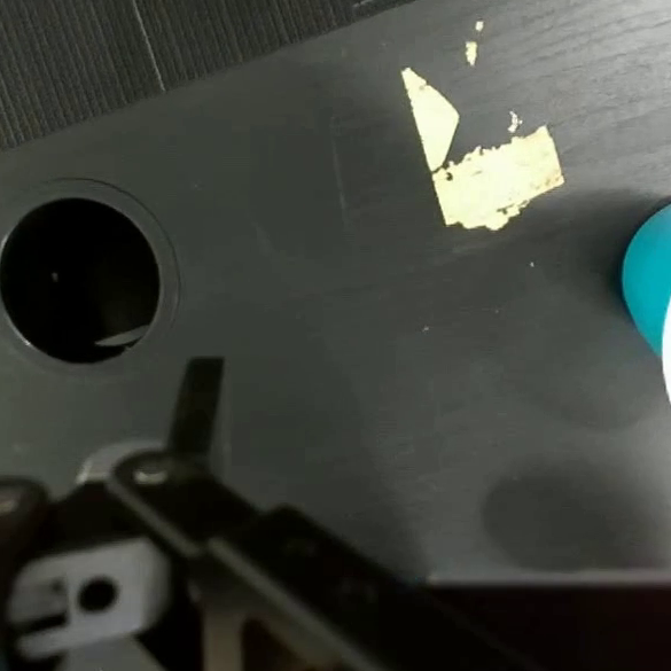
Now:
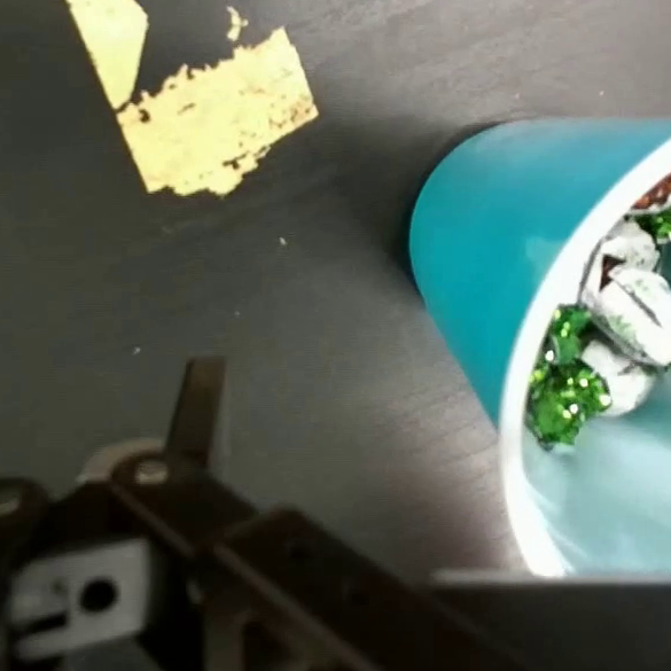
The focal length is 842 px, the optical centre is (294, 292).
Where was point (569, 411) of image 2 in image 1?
out of view
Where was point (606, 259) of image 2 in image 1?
out of view
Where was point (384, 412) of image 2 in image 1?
[594, 394]
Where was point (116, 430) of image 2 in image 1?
[405, 382]
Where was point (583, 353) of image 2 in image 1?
out of view
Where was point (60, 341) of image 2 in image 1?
[377, 316]
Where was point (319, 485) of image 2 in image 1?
[541, 442]
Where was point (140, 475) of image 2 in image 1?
on the gripper
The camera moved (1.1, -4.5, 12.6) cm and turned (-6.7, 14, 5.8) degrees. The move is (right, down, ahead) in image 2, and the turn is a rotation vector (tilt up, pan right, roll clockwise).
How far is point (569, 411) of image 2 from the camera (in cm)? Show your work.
Same point in image 1: out of view, so can't triangulate
Estimated depth ≈ 21.0 cm
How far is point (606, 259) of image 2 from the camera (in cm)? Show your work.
Same point in image 1: out of view, so can't triangulate
Estimated depth ≈ 20.3 cm
